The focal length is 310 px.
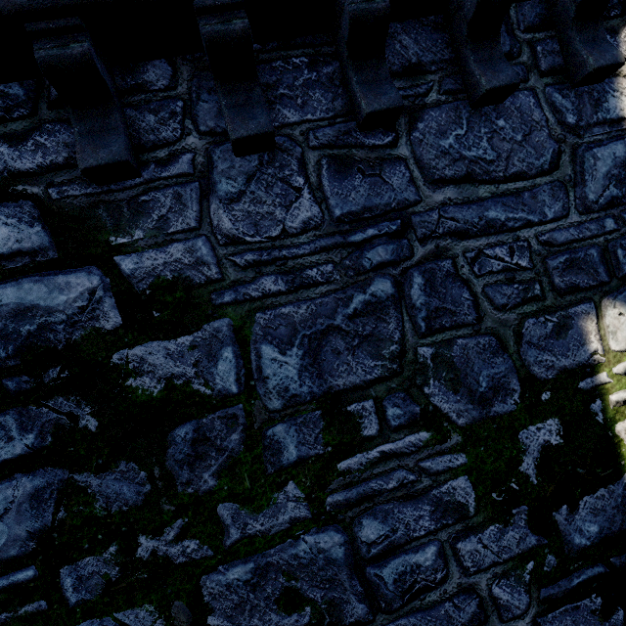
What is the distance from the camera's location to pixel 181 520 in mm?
2199

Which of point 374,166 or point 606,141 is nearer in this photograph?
point 374,166

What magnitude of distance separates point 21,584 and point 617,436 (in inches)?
181

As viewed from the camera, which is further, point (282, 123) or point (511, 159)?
point (511, 159)

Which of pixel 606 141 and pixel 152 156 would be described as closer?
pixel 152 156

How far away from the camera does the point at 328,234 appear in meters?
2.42

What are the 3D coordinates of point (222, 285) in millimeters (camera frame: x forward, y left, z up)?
(2309, 667, 206)

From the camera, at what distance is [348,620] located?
2.31 m

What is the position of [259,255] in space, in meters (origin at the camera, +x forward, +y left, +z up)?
(2.35, 0.40, 0.43)

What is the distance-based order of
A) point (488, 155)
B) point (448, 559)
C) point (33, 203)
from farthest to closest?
point (488, 155) → point (448, 559) → point (33, 203)

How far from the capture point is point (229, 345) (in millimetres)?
2295

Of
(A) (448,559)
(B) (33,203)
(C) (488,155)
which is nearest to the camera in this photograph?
(B) (33,203)

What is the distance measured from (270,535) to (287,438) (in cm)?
69

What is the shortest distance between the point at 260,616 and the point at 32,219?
10.6ft

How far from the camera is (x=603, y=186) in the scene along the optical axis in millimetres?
2748

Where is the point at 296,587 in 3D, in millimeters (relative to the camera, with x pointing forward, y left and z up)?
(2273, 117, -1993)

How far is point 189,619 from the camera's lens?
2.18 m

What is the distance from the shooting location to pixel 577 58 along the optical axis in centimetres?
265

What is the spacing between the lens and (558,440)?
2.58m

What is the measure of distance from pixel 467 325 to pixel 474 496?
1.35 meters

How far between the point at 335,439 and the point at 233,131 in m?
2.33

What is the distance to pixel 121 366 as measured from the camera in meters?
2.20

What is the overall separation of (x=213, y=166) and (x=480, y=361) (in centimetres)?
258
